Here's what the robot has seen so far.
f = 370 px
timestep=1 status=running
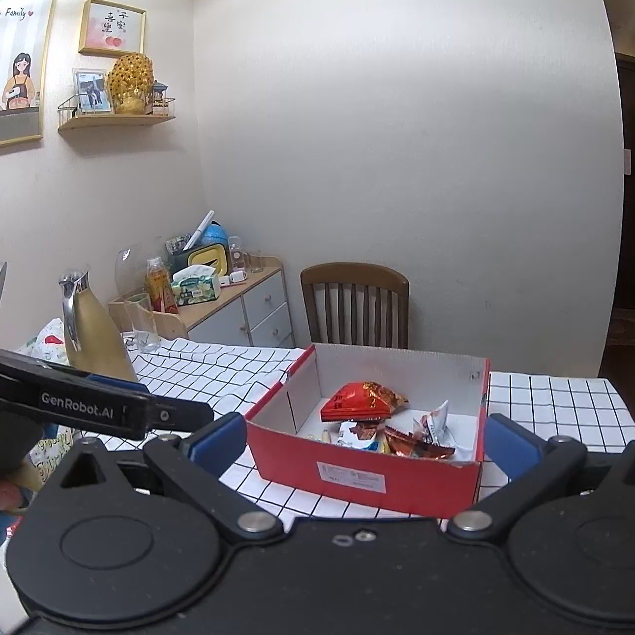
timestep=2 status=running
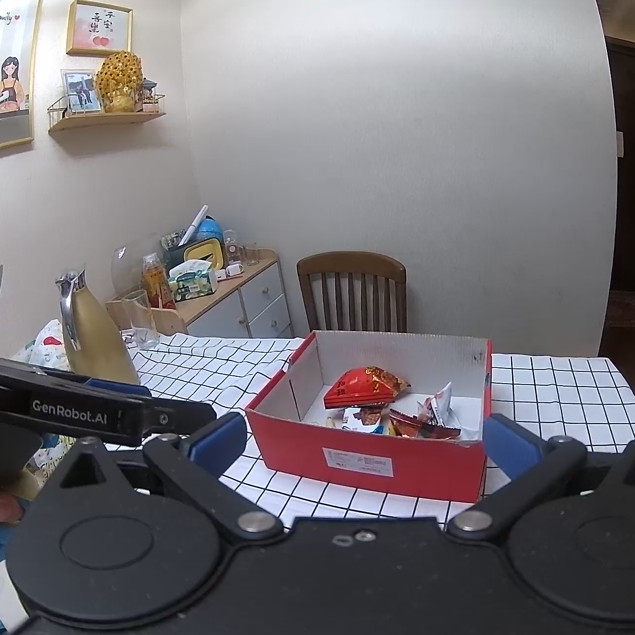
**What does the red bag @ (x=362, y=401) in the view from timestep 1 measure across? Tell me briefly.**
Maybe 0.056 meters.

